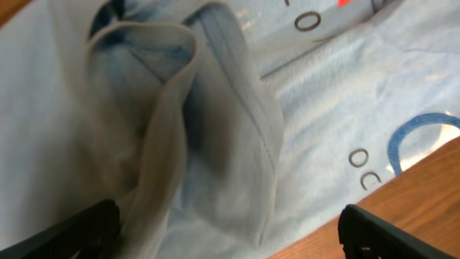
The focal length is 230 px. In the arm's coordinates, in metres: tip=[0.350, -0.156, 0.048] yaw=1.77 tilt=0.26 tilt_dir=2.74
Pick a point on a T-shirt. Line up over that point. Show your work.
T-shirt: pixel (216, 144)
Going straight down, the gripper lands at: (222, 188)
Gap right in the picture ≈ -0.002 m
Gap up in the picture ≈ 0.020 m
Picture right, in the arm's axes = (cos(yaw), sin(yaw)) = (cos(1.77), sin(1.77)) = (-0.198, 0.980)
Picture up, in the arm's axes = (-sin(yaw), cos(yaw)) = (-0.980, -0.198)
Move = gap right × picture right + gap up × picture up = -0.002 × (-0.198, 0.980) + 0.020 × (-0.980, -0.198) = (-0.019, -0.006) m
New position = tip + move = (0.350, -0.156) + (-0.019, -0.006) = (0.331, -0.162) m
Length of the move = √((-0.019)² + (-0.006)²) = 0.01992 m
Lined up already (within 0.02 m)? 0.01992 < 0.02, so yes
